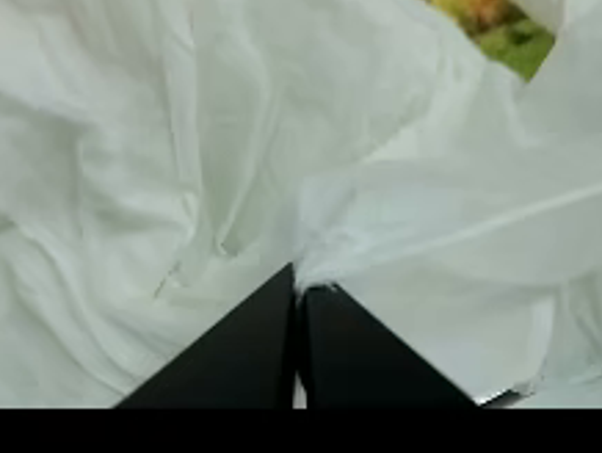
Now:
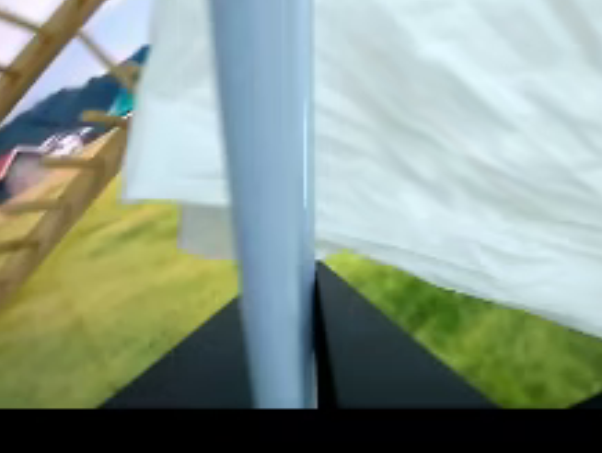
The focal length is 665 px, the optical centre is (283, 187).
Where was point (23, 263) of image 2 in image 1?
out of view
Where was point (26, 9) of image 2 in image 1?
out of view
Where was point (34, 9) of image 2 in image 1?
out of view
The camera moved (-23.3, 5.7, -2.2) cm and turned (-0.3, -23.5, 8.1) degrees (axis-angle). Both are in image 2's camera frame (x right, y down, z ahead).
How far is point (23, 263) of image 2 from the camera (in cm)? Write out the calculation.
Match in image 1: out of view, so can't triangulate
Depth by eye ≈ 50.8 cm
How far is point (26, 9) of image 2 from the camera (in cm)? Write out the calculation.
Match in image 1: out of view, so can't triangulate
Depth by eye ≈ 49.7 cm
